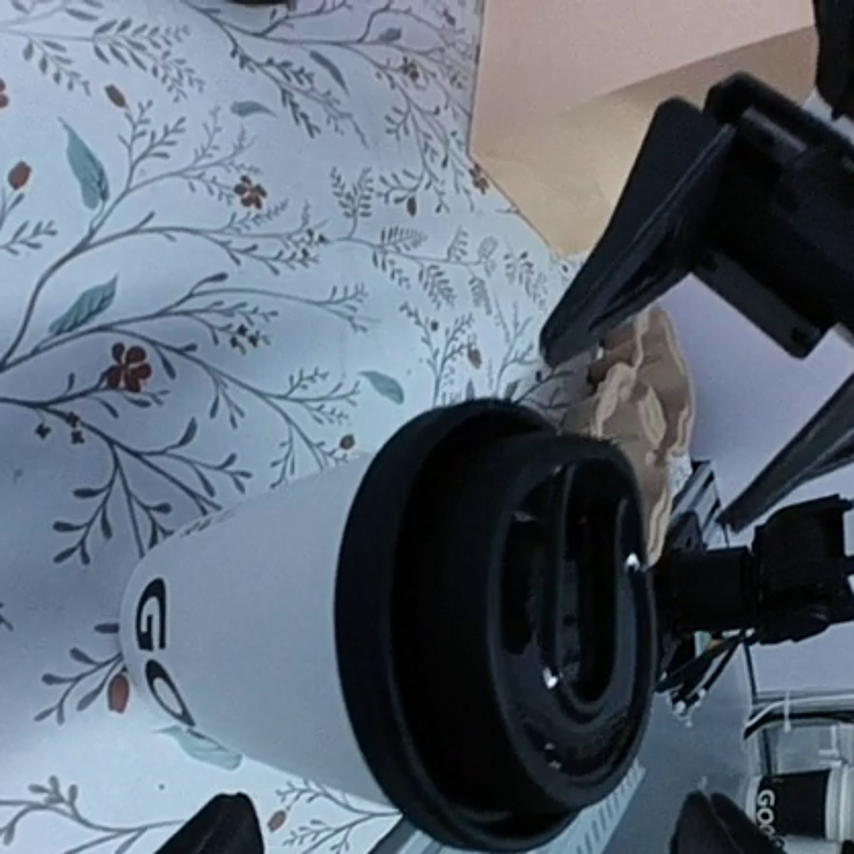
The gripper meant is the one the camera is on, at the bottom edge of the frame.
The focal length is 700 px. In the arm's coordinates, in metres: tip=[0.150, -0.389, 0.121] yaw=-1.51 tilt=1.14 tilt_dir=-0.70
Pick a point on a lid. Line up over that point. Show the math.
Lid: at (495, 603)
Where the gripper would land: (409, 823)
Offset right in the image ≈ 0.000 m
Offset up in the image ≈ 0.034 m
Image right, in the arm's axes = (cos(yaw), sin(yaw)) = (cos(-1.51), sin(-1.51)) = (0.061, -0.998)
Image up, in the arm's axes = (-sin(yaw), cos(yaw)) = (0.998, 0.061)
Move = offset right × image right + offset up × image up = 0.000 × (0.061, -0.998) + 0.034 × (0.998, 0.061) = (0.034, 0.002) m
Target = tip + move = (0.150, -0.389) + (0.034, 0.002) = (0.184, -0.387) m
Distance to move = √(0.034² + 0.002²) = 0.034 m
Lined up already (within 0.02 m)? 0.034 ≥ 0.02, so no
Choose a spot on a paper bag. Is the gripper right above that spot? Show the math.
Paper bag: at (577, 72)
Where the gripper would land: (409, 823)
Offset right in the image ≈ 0.167 m
Offset up in the image ≈ 0.333 m
Image right, in the arm's axes = (cos(yaw), sin(yaw)) = (cos(-1.51), sin(-1.51)) = (0.061, -0.998)
Image up, in the arm's axes = (-sin(yaw), cos(yaw)) = (0.998, 0.061)
Move = offset right × image right + offset up × image up = 0.167 × (0.061, -0.998) + 0.333 × (0.998, 0.061) = (0.343, -0.146) m
Target = tip + move = (0.150, -0.389) + (0.343, -0.146) = (0.493, -0.535) m
Distance to move = √(0.343² + (-0.146)²) = 0.373 m
Lined up (within 0.02 m)? 0.373 ≥ 0.02, so no
